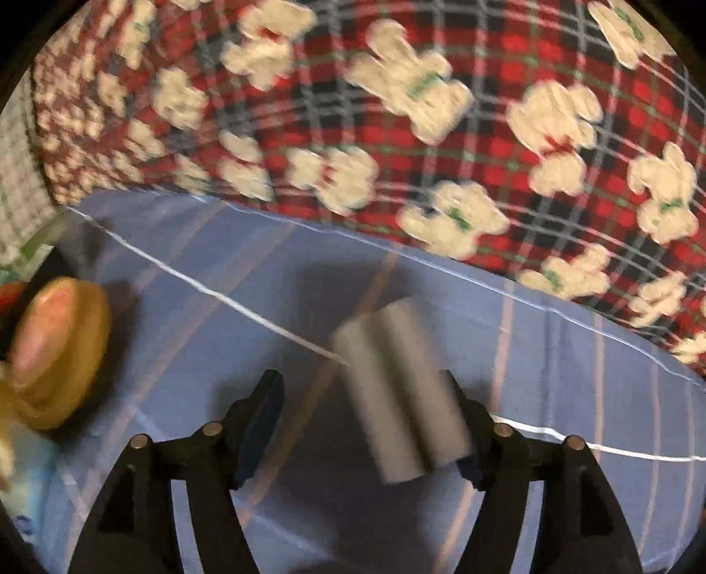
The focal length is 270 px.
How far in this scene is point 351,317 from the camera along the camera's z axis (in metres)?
0.160

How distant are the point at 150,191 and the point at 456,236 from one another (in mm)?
395

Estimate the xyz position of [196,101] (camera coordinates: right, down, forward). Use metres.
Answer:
(-0.137, -0.174, 0.153)

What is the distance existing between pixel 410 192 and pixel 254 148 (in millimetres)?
133

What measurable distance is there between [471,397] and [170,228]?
291 millimetres

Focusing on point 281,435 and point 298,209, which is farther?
point 298,209

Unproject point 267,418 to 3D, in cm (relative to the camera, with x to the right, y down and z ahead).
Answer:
(-3.2, 4.0, 8.7)

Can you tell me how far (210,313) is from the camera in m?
0.156

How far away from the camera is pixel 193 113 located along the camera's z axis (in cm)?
16.4

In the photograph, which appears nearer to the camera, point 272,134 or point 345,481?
point 345,481

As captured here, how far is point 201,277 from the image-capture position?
0.588 feet

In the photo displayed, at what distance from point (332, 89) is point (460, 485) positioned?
23.2 centimetres

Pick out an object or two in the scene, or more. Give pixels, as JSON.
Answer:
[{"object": "white-and-grey sponge", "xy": [399, 393]}]

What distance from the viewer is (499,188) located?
146 millimetres

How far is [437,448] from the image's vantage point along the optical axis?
7.4 cm

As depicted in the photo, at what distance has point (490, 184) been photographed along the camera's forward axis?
0.483ft

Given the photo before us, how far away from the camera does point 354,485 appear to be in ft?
0.331

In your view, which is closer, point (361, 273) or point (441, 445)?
point (441, 445)
